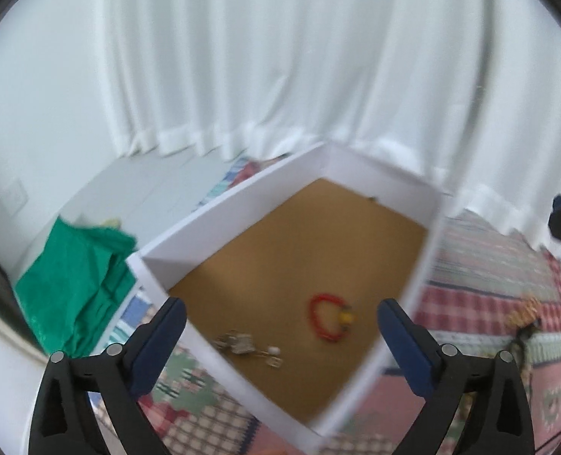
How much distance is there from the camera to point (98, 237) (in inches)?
15.65

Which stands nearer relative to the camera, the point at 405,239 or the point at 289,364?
the point at 289,364

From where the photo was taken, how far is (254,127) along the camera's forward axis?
0.56 m

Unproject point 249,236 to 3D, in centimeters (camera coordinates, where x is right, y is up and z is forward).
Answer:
(-5.7, -1.6, 42.1)

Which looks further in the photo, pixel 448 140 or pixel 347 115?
pixel 347 115

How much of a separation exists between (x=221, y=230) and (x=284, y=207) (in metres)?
0.15

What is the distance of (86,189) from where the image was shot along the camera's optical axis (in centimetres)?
60.1

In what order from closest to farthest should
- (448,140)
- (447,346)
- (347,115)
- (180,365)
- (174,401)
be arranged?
(447,346) < (174,401) < (180,365) < (448,140) < (347,115)

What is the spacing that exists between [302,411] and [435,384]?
0.24 metres

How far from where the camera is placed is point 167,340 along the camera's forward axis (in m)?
0.08

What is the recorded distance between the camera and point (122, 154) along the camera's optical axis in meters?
0.74

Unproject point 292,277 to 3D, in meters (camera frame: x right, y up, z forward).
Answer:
(0.019, -0.077, 0.358)

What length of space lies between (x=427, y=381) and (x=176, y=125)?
0.81 meters

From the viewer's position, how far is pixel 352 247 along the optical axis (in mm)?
400

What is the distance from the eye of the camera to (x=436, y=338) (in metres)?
0.27

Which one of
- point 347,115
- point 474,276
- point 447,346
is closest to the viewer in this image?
point 447,346

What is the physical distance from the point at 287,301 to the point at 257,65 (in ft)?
1.75

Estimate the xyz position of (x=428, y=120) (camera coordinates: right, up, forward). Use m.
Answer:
(0.353, 0.258, 0.436)

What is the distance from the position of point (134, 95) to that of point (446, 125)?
901mm

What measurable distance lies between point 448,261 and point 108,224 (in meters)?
0.75

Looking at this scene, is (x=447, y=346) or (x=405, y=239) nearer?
(x=447, y=346)

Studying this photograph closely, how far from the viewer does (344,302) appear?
32.3 centimetres

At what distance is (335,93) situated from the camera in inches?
18.36
